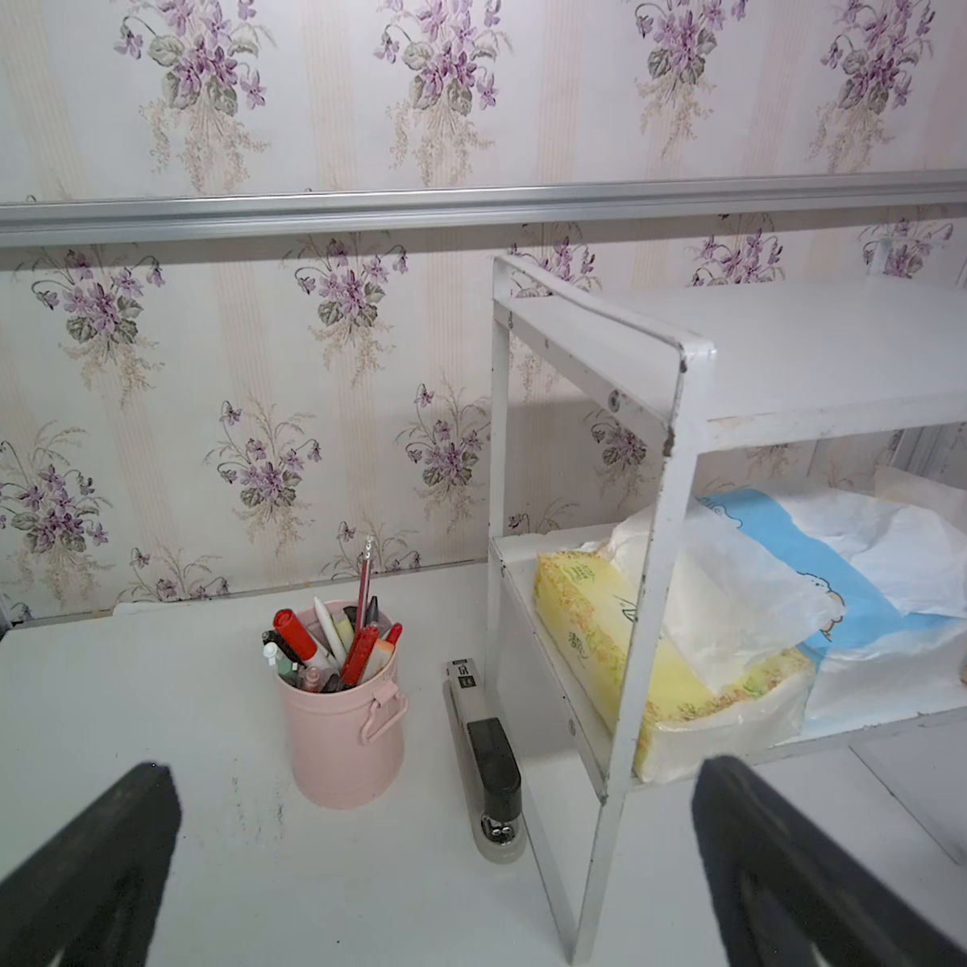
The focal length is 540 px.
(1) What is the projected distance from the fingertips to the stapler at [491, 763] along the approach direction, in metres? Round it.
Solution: 0.19 m or so.
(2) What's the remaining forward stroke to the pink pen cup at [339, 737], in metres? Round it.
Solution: Roughly 0.20 m ahead of the tips.
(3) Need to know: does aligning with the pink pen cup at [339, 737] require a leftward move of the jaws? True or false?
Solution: true
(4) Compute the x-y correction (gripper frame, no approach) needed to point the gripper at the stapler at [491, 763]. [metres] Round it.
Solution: Go 0.04 m right and 0.25 m down.
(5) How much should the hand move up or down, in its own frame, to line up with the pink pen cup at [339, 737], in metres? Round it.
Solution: Shift 0.24 m down.
